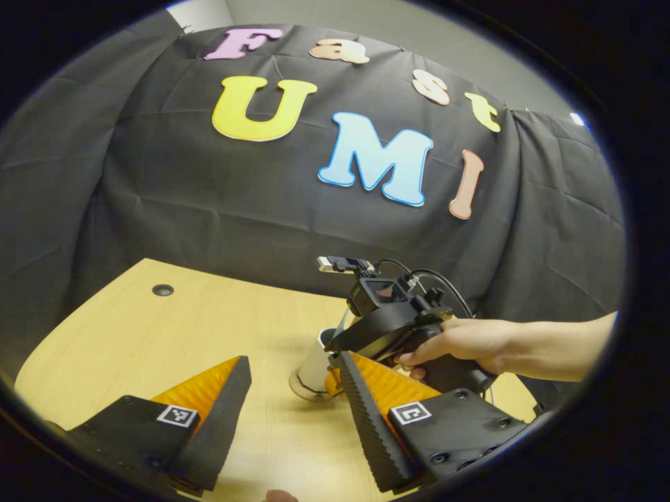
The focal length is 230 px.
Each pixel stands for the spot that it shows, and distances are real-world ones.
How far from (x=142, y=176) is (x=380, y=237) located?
3.279 ft

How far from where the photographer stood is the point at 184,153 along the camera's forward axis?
2.018ft

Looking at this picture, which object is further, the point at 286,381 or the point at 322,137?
the point at 322,137

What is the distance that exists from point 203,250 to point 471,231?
121.9cm

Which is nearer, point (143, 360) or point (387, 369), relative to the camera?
point (387, 369)

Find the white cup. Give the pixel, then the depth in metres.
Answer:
(315,362), 0.312 metres

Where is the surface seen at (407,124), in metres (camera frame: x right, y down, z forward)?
(0.343, -0.612, 0.785)

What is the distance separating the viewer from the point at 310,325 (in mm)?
558

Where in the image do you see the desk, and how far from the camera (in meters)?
[141, 335], 0.282 meters

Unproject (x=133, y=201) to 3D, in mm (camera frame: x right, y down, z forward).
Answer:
(-782, -240, 598)

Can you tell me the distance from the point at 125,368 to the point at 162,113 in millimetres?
991

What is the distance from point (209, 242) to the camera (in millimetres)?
731

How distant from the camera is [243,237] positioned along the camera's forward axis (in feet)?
2.50

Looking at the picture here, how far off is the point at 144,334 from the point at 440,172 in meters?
1.17

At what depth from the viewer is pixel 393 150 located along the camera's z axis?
797mm

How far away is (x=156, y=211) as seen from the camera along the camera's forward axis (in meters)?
0.64

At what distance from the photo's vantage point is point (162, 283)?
1.577 ft

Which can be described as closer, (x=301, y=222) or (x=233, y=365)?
(x=233, y=365)

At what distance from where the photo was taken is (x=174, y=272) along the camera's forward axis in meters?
0.56
